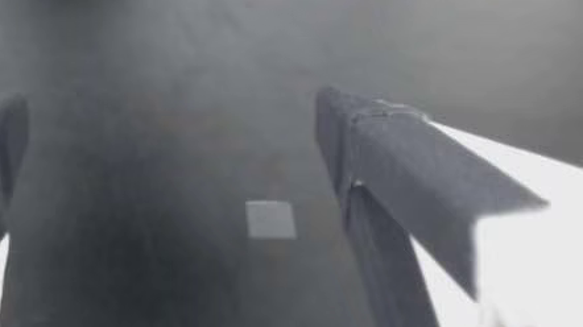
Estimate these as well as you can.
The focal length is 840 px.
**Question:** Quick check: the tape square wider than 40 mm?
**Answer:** no

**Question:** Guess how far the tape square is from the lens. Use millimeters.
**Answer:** 332 mm

